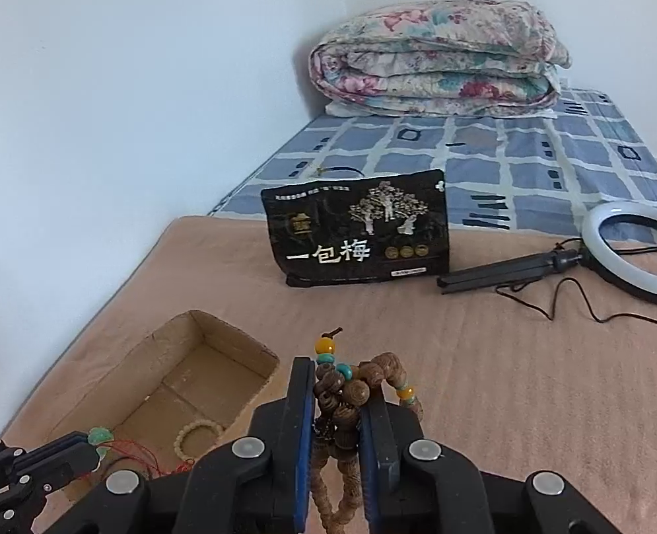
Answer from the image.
[INFO] est. distance the point at 35,107 to the point at 457,214 (cm): 71
[INFO] depth at the point at 103,118 (cm): 57
[INFO] the point at 384,211 z-depth (cm): 50
[INFO] front-most of the point at 274,219, the point at 654,409: point at 654,409
[INFO] the point at 35,107 camera range (cm): 45
[INFO] farther from camera (the point at 249,368 vs the point at 457,214): point at 457,214
[INFO] real distance the point at 274,219 to the point at 249,368 (cm): 19
